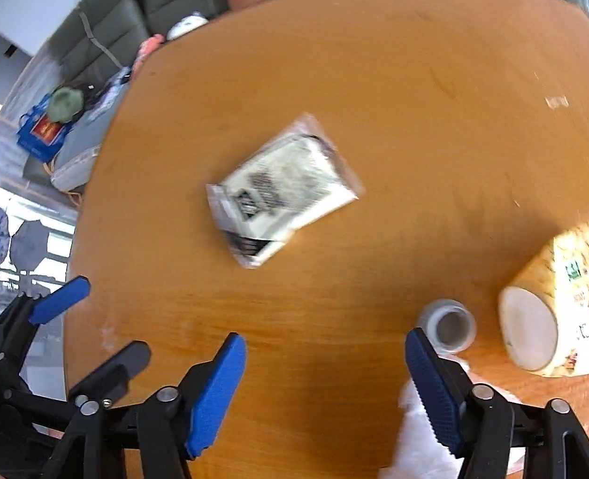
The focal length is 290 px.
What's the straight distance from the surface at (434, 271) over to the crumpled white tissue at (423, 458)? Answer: The surface at (434, 271) and the crumpled white tissue at (423, 458) sit about 10.0 centimeters from each other.
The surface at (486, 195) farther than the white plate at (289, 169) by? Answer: No white plate in view, so I can't say.
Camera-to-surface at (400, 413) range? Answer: Judging by eye, the surface at (400, 413) is 13.0 centimeters from the camera.
